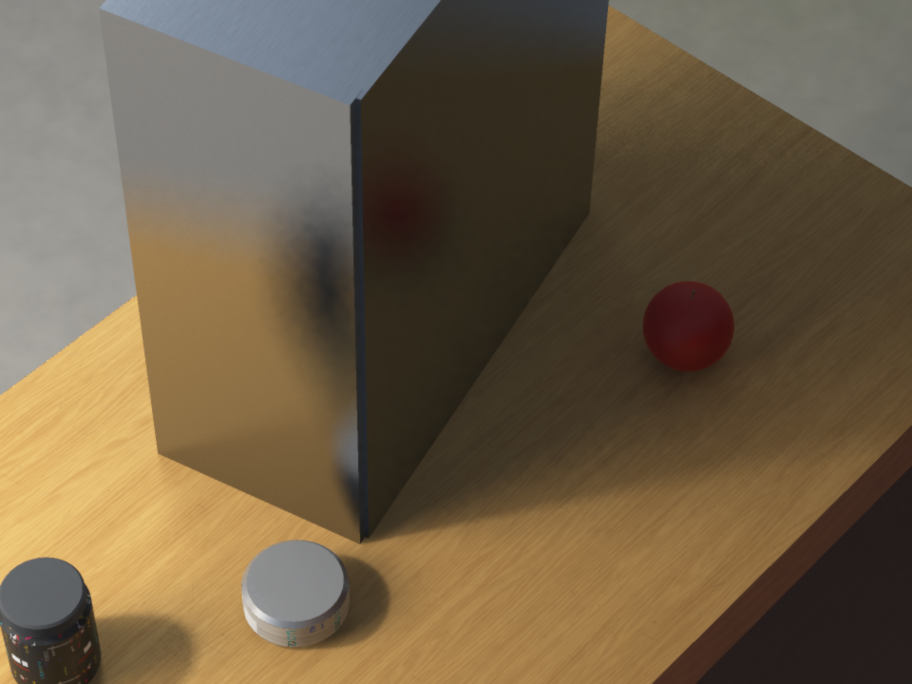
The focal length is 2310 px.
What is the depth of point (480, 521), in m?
1.911
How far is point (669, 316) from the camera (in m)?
1.972
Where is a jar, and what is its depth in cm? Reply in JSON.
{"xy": [48, 623], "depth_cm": 172.0}
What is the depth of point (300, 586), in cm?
182.3
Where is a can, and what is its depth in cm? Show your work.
Pixel: (295, 593)
Endpoints: (242, 597), (349, 589)
Apparent span = sqrt((349 - 242)**2 + (597 - 589)**2) = 107 px
True span ~ 8.4 cm
Distance from the camera = focal length * true span / apparent span = 2310 * 8.4 / 107 = 181.3 cm
